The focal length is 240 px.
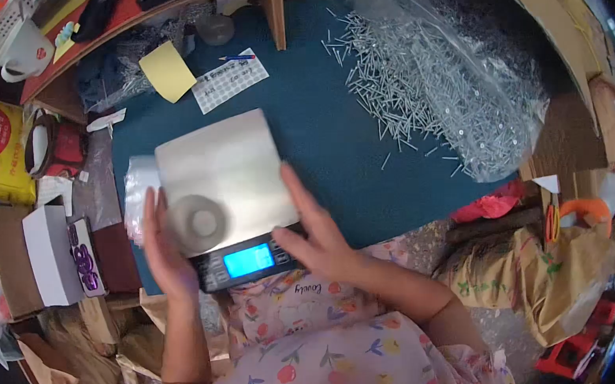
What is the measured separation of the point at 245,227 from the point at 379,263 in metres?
0.176

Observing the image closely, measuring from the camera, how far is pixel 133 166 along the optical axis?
13.65 inches

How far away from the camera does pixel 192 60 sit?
363mm

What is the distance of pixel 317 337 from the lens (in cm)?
24.5

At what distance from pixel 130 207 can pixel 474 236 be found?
40.88 inches

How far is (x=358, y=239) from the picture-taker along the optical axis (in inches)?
14.54

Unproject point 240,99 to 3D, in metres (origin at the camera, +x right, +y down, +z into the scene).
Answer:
(-0.109, -0.153, 0.367)

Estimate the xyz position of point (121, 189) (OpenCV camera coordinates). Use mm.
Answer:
(-334, -3, 343)

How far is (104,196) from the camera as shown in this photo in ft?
1.110

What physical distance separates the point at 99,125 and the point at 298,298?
0.497m

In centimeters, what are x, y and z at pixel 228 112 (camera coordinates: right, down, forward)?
(-12.7, -13.1, 36.6)

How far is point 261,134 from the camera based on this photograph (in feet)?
0.975

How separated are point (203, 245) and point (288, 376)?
0.627 feet

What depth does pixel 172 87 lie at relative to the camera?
0.332m

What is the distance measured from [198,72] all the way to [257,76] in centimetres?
11.3

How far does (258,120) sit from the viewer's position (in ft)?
0.988

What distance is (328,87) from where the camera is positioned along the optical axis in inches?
14.72

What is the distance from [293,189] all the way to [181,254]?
0.169 meters
